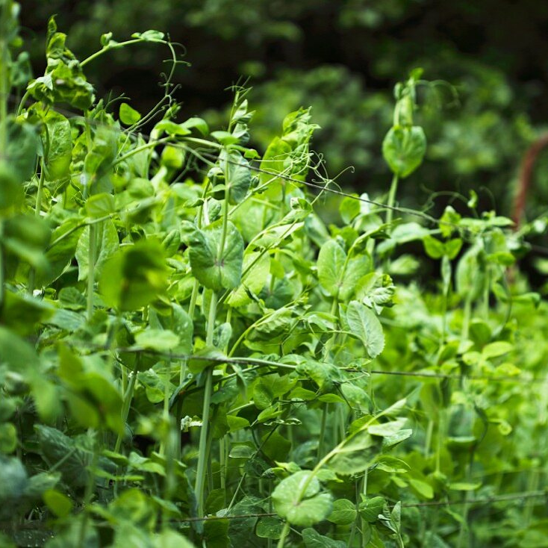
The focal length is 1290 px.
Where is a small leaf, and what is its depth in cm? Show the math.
Position in the image: (217, 257)
Opposite edges: (214, 223), (219, 289)
Apparent span = √((219 − 214)² + (289 − 223)²) = 66 px
True span ≈ 5.7 cm
Distance from the camera = focal length × true span ÷ apparent span = 1290 × 5.7 ÷ 66 = 111.4 cm
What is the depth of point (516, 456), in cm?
172.3
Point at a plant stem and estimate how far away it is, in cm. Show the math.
Position in the image: (204, 416)
Opposite edges: (198, 516), (214, 293)
Apparent span = √((214 − 198)² + (516 − 293)²) = 224 px
True span ≈ 19.8 cm
Distance from the camera = focal length × true span ÷ apparent span = 1290 × 19.8 ÷ 224 = 114.0 cm
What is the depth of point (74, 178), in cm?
120.2
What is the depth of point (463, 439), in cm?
148.8
